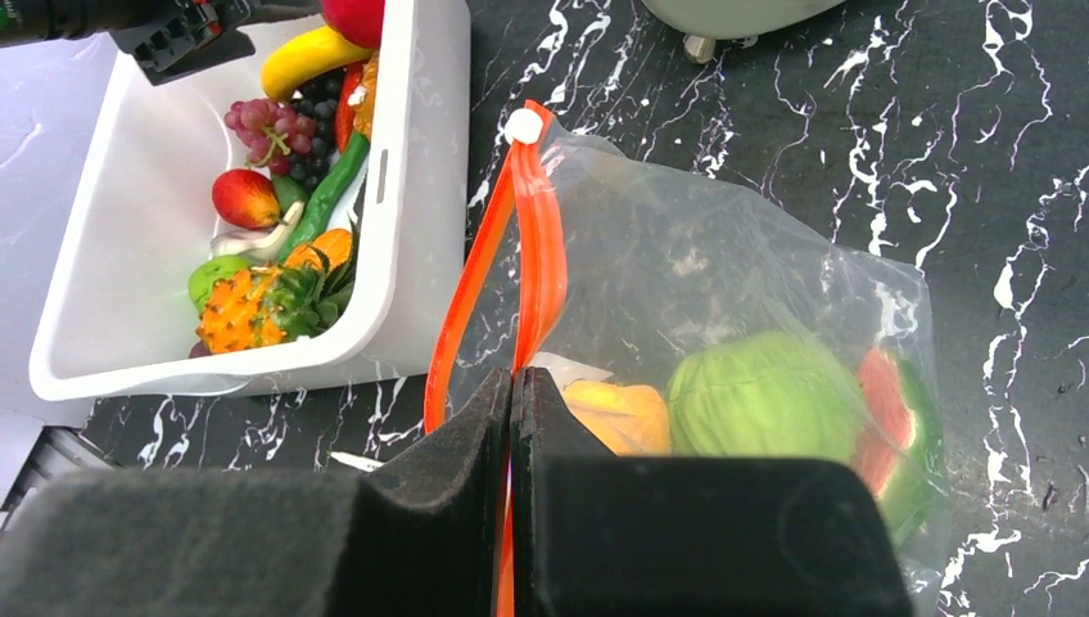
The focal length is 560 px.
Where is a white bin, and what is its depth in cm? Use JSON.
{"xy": [114, 339], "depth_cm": 44.0}
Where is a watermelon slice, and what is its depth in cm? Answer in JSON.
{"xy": [898, 449], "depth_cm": 30.3}
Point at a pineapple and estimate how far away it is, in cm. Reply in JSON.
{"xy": [274, 305], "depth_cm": 40.4}
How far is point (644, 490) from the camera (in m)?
0.033
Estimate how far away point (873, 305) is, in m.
0.331
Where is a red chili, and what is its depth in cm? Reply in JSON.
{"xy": [353, 77], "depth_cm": 53.9}
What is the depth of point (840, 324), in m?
0.332
